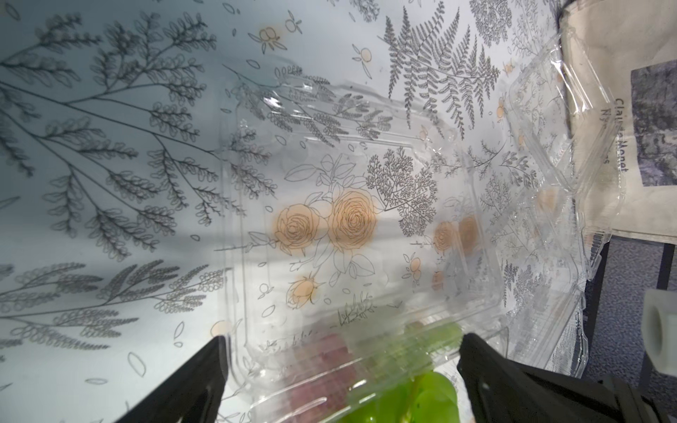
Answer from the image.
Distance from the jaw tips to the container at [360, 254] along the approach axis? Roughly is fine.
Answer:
About 3 in along the axis.
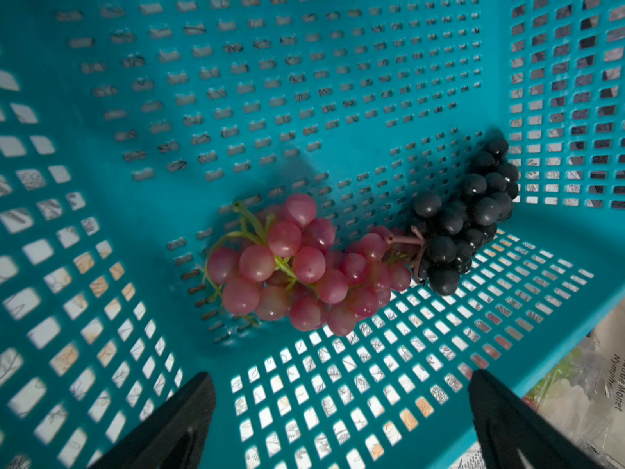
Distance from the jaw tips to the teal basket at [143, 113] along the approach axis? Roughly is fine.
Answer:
About 3 in along the axis.
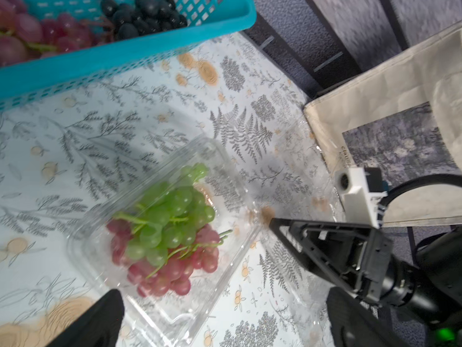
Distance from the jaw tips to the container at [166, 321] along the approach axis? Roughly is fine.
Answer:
About 3 in along the axis.
